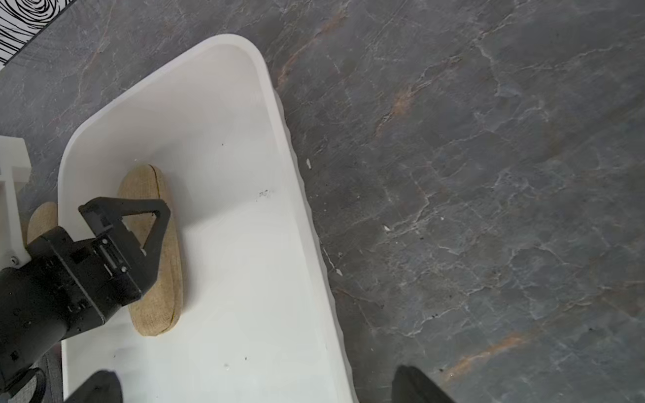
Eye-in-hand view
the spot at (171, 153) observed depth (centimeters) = 33.3
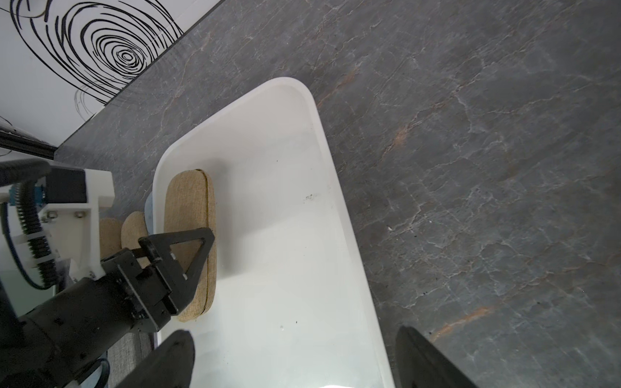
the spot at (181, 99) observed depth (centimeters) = 45.0
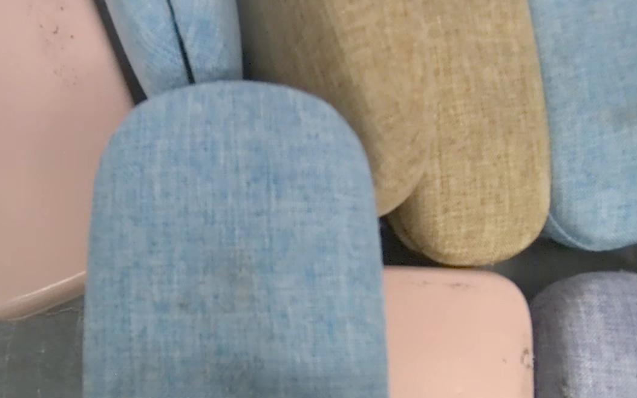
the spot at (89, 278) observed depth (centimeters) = 7.2
